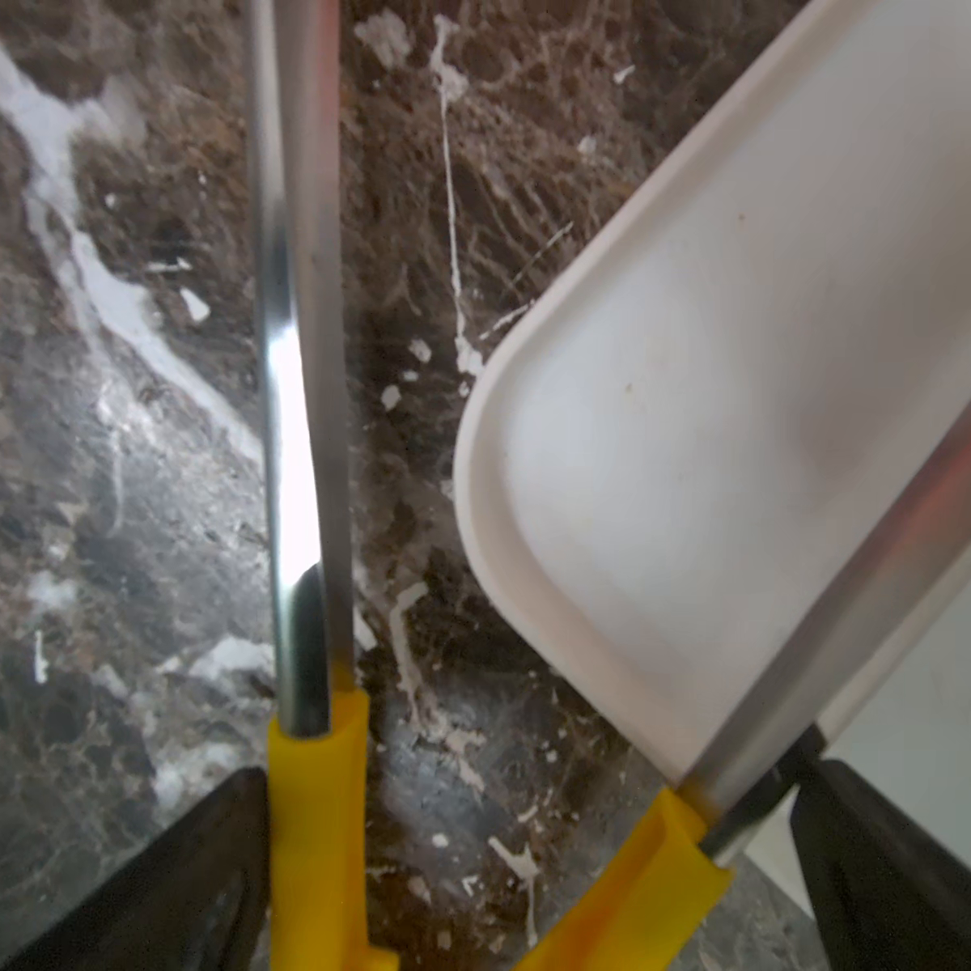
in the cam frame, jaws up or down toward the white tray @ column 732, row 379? I'd say up.
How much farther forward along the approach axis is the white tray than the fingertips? 0.047 m along the approach axis.
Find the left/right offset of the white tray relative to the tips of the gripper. About 0.039 m to the right, I think.
